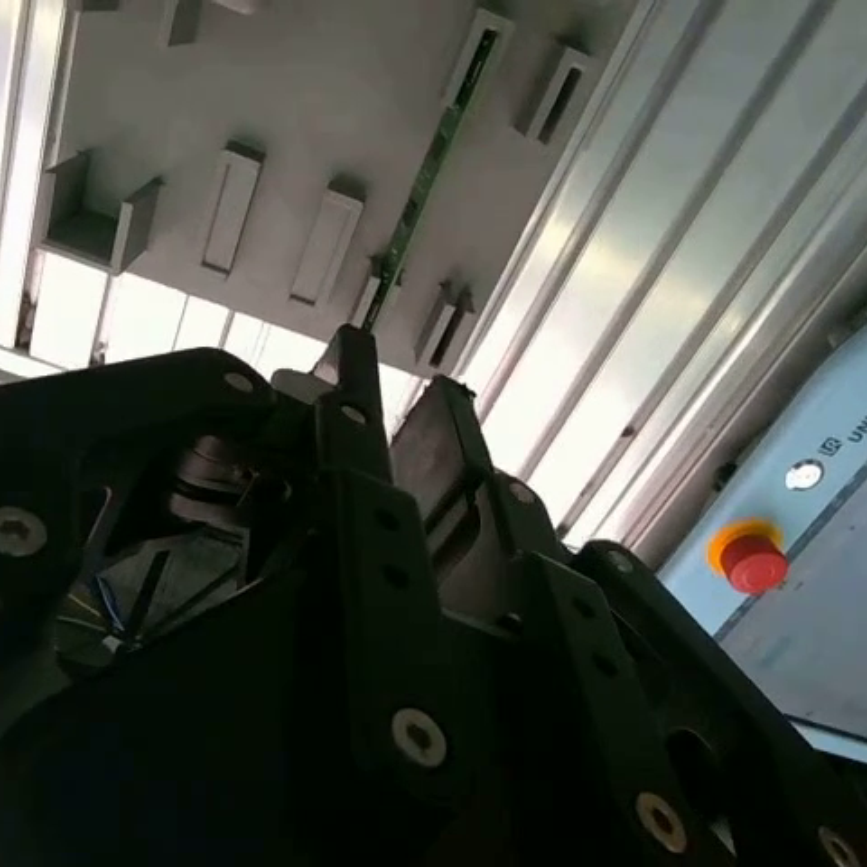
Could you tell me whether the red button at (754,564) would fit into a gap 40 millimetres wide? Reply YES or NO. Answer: YES.
